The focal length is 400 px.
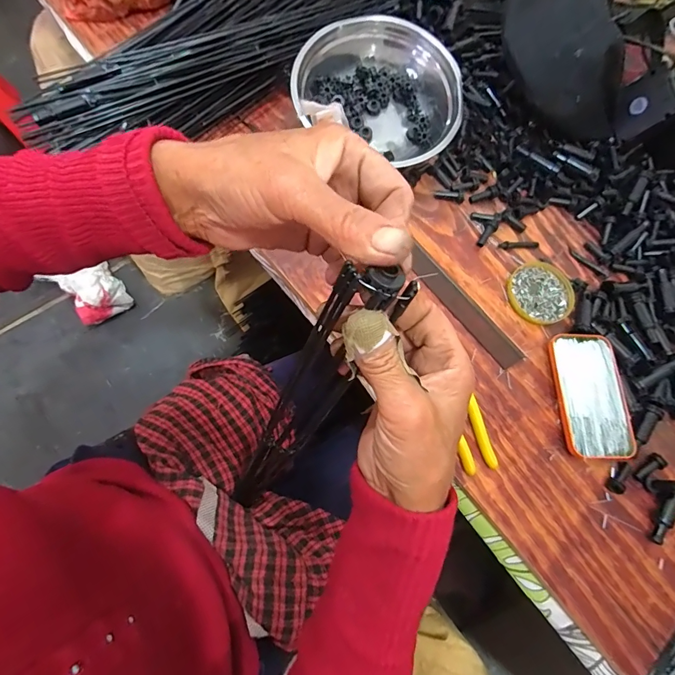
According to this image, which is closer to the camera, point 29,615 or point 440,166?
point 29,615

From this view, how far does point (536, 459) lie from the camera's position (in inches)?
17.51

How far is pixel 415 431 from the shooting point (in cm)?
19.7

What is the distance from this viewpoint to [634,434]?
46.0cm

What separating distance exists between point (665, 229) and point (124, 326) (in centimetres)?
128.8

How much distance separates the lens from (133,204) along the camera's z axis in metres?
0.22

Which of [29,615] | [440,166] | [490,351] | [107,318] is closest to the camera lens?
[29,615]

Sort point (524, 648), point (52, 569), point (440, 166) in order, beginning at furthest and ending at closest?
point (524, 648) > point (440, 166) > point (52, 569)

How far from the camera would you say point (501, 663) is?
33.56 inches

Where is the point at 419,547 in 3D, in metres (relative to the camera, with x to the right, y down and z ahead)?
(0.045, 0.115, 0.217)

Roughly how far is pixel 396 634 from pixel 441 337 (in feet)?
0.60

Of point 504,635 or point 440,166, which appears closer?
point 440,166

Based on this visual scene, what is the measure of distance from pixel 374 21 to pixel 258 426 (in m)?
0.58

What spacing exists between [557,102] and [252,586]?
2.398 feet

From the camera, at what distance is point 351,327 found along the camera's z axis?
0.621ft

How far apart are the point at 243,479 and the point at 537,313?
44.5 centimetres

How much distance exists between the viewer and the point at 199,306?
1252mm

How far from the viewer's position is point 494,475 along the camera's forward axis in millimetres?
442

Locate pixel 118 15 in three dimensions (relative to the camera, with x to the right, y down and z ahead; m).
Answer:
(-0.323, -0.474, 0.582)

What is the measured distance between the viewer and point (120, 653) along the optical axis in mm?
227

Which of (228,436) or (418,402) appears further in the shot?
(228,436)

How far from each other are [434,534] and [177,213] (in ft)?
0.74

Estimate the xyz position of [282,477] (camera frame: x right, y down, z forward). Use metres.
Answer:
(-0.086, 0.218, 0.615)
